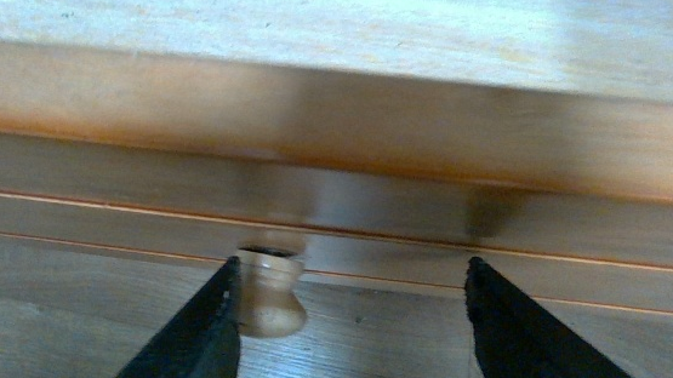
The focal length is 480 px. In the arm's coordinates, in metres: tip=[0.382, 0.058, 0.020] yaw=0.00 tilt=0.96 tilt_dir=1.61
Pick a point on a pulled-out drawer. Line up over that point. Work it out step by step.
Pulled-out drawer: pixel (269, 295)
Where the gripper would land: (333, 355)
Offset right in the image ≈ -0.015 m
Offset up in the image ≈ -0.006 m, after correcting for the viewing angle (in raw pixels, the point is above the landing spot)
Image right, in the arm's axes = (cos(yaw), sin(yaw)) = (cos(0.00), sin(0.00)) = (1.000, 0.000)
Image up, in the arm's axes = (-sin(yaw), cos(yaw)) = (0.000, 1.000)
Move = offset right × image right + offset up × image up = -0.015 × (1.000, 0.000) + (-0.006) × (0.000, 1.000) = (-0.015, -0.006) m
Target = tip + move = (0.382, 0.058) + (-0.015, -0.006) = (0.367, 0.052) m
Length of the move = √((-0.015)² + (-0.006)²) = 0.016 m
Lined up before the move (within 0.02 m)? 0.016 < 0.02, so yes
